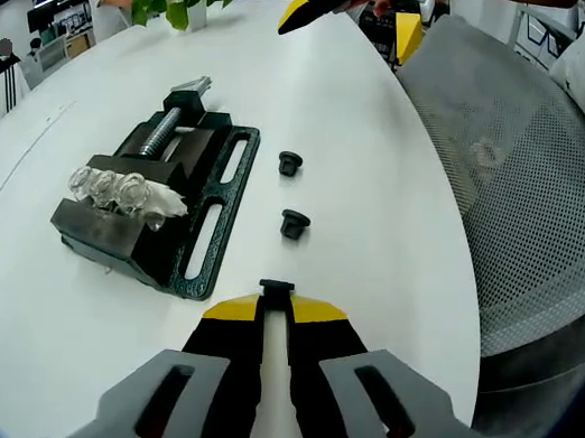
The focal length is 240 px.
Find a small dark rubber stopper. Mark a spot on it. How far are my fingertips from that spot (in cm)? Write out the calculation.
Where the fingertips would meet: at (275, 306), depth ≈ 11.6 cm
Small dark rubber stopper: at (295, 225), depth ≈ 15.0 cm
Forward = object depth - fingertip depth = 15.0 - 11.6 = 3.4 cm
Right of the fingertips ≈ 1.3 cm
Down from the fingertips ≈ -3.9 cm
Total distance = √(forward² + right² + down²) = √(3.4² + 1.3² + (-3.9)²) = 5.3 cm
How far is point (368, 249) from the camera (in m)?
0.147
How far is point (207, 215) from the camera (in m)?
0.163
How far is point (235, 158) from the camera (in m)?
0.196
